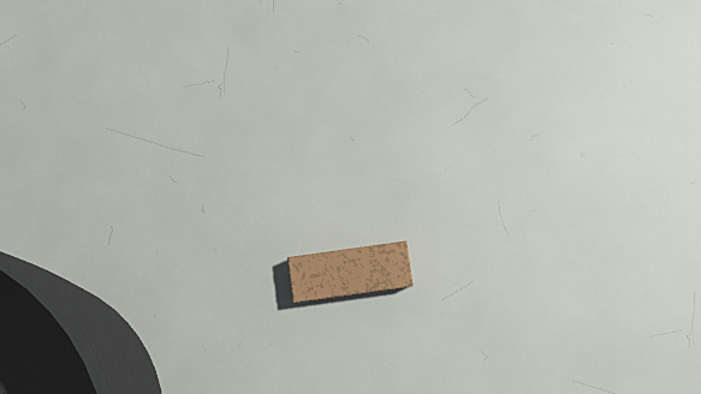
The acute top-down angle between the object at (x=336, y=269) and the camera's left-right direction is 8 degrees.
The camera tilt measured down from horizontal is 82 degrees.
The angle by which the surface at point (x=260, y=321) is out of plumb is 90 degrees.
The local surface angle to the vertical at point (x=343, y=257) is 89 degrees.
